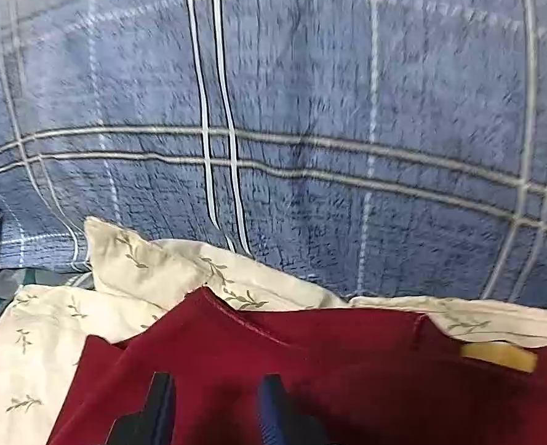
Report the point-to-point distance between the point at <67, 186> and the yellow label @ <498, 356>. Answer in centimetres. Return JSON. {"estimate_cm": 25.5}
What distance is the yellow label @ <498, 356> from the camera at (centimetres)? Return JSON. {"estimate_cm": 13.0}
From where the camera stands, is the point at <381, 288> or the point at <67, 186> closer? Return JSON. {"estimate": "point at <381, 288>"}
